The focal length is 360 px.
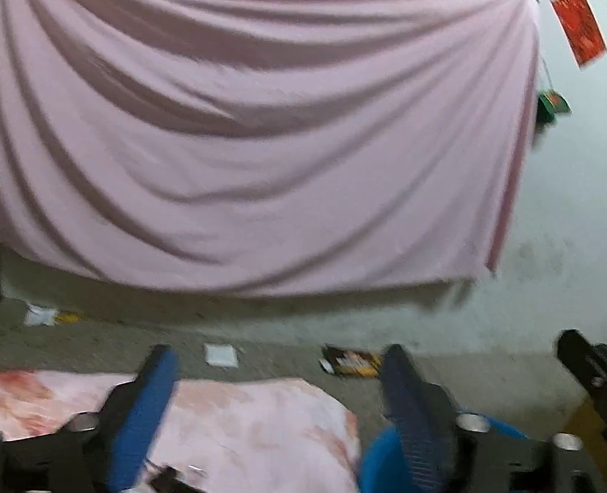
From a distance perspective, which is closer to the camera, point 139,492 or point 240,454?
point 139,492

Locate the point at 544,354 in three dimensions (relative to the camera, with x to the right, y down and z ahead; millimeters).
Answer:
(1318, 562, 1551)

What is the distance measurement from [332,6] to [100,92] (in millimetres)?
688

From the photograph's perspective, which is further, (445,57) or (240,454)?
(445,57)

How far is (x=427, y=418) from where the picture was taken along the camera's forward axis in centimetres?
7.2

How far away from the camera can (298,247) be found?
1.030 metres

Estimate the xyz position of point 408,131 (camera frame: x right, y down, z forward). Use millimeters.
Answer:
(319, -343, 1009)

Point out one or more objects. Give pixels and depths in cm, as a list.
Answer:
- pink floral cloth (273, 425): 28.8 cm
- pink sheet (250, 128): 93.4 cm

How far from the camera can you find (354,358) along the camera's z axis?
4.107 ft

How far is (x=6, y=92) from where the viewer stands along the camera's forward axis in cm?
68.4

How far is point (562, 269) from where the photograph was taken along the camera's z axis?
1359mm

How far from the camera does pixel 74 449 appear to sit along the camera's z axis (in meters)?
0.057

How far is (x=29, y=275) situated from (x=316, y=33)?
4.019 feet

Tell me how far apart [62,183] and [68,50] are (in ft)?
1.284

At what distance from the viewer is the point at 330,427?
0.329m

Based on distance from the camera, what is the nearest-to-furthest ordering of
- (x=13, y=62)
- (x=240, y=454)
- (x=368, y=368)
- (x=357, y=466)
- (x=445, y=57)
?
(x=240, y=454) < (x=357, y=466) < (x=13, y=62) < (x=445, y=57) < (x=368, y=368)

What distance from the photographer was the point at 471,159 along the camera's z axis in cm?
103.8

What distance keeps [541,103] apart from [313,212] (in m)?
0.915
